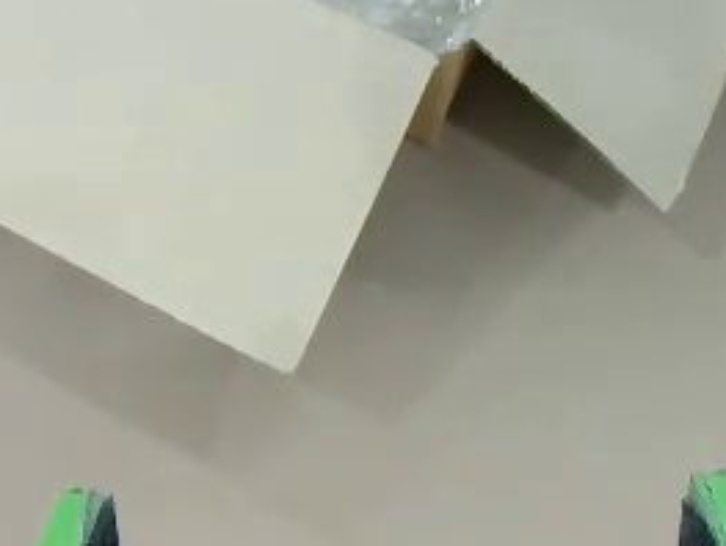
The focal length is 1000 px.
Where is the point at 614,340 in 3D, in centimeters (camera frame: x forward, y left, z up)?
(42.9, -11.0, -3.0)

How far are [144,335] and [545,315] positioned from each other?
174 millimetres

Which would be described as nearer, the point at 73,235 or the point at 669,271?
the point at 73,235

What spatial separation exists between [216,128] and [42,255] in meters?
0.126

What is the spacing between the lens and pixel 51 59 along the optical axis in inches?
14.50

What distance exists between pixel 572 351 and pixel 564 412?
2.7 centimetres

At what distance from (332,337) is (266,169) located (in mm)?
97

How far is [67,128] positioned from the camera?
14.62 inches

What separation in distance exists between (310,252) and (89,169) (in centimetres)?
9.2

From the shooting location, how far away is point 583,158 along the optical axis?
44.5 centimetres

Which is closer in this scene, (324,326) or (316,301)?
(316,301)

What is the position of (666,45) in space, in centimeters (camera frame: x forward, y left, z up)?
(38.5, -12.3, 9.1)

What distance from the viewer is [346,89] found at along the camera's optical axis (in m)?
0.351

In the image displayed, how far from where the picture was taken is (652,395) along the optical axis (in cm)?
42.4

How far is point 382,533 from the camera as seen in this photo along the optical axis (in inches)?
16.25

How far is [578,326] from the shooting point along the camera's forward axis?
43.0cm

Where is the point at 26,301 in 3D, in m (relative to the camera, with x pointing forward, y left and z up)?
(0.432, 0.151, -0.014)

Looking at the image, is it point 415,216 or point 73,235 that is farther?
point 415,216

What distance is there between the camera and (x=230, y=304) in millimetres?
371

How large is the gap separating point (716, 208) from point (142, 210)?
25.5cm

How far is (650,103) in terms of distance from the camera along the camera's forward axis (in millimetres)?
383
